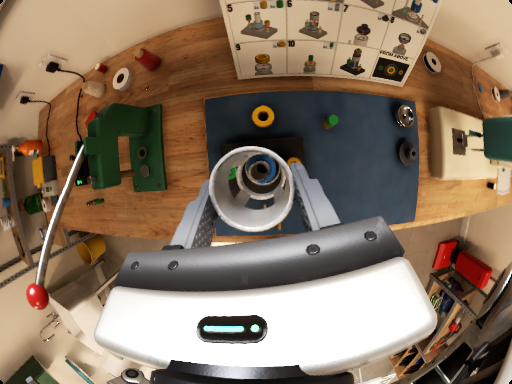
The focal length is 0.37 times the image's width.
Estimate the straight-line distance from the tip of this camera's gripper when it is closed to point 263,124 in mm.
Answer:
252

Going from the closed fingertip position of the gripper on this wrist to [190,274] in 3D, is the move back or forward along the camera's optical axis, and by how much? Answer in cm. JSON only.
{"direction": "back", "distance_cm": 9.4}

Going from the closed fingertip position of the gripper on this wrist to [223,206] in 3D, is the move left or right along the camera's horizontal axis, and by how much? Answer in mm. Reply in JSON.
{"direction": "left", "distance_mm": 23}

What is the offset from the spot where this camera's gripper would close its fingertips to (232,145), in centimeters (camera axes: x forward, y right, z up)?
(22.8, -4.6, 8.7)

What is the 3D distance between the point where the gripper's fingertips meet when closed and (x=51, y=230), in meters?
0.299

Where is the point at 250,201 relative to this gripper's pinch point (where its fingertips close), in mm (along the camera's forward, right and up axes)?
(270, -11, -29)

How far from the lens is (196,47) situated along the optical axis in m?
0.373

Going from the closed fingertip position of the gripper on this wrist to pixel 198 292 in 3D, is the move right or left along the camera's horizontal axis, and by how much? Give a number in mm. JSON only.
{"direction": "left", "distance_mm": 16}

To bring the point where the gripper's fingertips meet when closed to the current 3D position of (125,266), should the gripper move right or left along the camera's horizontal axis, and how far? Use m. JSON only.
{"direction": "left", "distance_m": 0.055}

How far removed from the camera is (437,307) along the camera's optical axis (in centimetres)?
114.9

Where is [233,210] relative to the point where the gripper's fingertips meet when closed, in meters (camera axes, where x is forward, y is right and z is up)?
(0.000, -0.016, -0.023)

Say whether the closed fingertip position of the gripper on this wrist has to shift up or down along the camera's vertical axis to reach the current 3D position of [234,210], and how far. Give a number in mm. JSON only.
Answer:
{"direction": "down", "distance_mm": 23}

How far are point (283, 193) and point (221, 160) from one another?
6.8 centimetres

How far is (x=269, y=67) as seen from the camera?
0.347m

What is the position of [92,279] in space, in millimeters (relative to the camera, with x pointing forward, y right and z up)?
(1481, -1903, -1019)

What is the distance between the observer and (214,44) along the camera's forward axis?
0.369 m

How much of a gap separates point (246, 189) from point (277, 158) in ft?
0.403

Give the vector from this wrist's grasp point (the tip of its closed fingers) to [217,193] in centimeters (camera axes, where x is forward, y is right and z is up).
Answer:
(-1.5, -2.6, -0.9)

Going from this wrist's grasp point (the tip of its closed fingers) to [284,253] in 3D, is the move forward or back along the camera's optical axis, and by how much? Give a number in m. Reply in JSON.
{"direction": "back", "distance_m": 0.093}

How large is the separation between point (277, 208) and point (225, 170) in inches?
2.02
